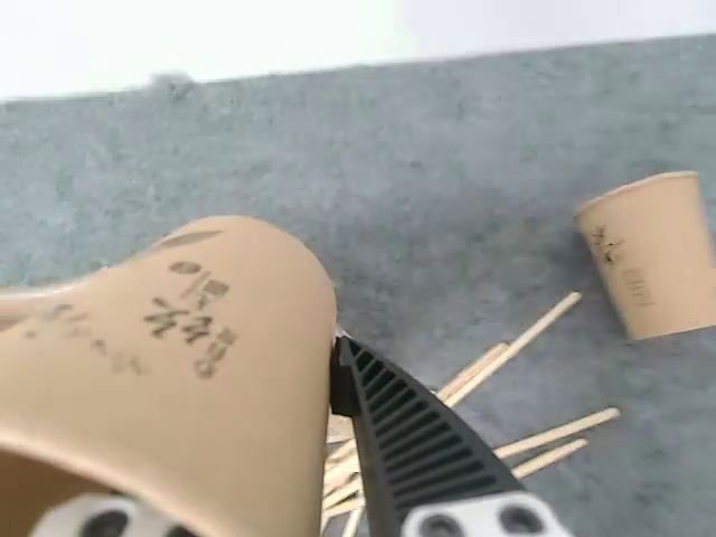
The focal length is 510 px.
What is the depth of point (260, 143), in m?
0.41
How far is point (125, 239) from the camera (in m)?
0.40
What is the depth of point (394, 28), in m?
0.40
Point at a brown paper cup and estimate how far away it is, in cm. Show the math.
Position in the image: (647, 235)
Endpoints: (633, 183), (665, 333)
Apparent span = sqrt((665 - 633)^2 + (333 - 183)^2) = 153 px
Actual span: about 8.6 cm
Distance = focal length * actual span / apparent span = 510 * 8.6 / 153 = 28.7 cm
